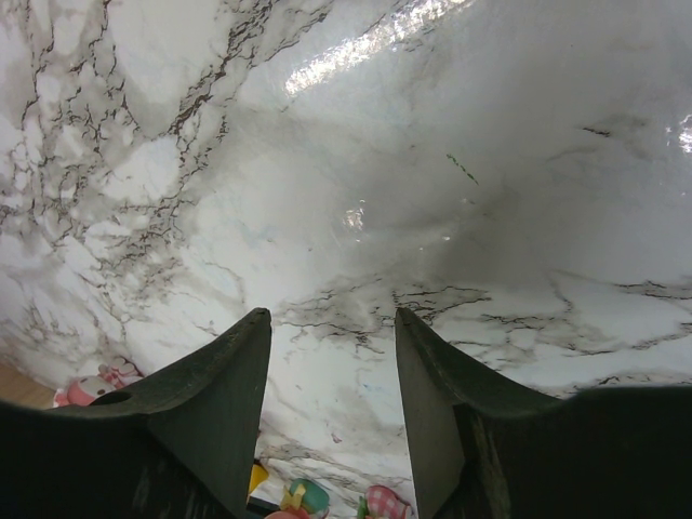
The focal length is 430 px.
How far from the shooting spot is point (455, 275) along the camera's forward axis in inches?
6.09

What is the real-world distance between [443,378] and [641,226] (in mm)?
79

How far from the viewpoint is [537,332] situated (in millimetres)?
151

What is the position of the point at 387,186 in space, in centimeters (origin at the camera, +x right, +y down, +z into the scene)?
(1.4, -2.6, 14.8)

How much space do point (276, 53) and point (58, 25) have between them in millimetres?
113

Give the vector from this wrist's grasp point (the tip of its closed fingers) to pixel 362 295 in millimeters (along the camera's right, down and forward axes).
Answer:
(12, -5, 33)

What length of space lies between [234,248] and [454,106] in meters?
0.13

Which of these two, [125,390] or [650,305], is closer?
[125,390]

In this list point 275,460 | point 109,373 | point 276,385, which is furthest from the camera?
point 109,373

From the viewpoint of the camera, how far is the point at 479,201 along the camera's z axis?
0.14 meters

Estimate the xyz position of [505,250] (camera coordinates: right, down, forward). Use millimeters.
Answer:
(52, -4, 140)

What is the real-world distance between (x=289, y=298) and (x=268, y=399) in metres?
0.10

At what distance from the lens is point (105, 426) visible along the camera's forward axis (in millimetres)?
48

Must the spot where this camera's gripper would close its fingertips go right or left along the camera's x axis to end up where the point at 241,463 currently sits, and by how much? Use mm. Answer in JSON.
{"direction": "left", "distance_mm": 21}

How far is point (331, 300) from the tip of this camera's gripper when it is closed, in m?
0.04

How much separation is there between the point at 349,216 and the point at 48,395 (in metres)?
0.55

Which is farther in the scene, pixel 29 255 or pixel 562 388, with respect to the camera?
pixel 29 255

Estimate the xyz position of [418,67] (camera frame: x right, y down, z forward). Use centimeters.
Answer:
(2.0, -5.6, 12.2)

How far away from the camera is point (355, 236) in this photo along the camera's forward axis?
0.548 feet

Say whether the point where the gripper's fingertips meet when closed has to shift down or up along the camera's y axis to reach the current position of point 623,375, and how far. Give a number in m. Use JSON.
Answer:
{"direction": "down", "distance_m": 0.020}

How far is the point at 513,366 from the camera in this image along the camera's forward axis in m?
0.17

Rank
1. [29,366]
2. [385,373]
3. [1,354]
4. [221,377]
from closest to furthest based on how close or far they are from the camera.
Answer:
[221,377]
[385,373]
[29,366]
[1,354]

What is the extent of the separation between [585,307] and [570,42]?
0.263 feet

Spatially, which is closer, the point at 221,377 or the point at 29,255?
the point at 221,377

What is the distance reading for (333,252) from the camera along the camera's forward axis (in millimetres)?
177

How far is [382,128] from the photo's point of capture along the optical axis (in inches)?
5.41

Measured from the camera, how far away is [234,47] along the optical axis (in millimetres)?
147
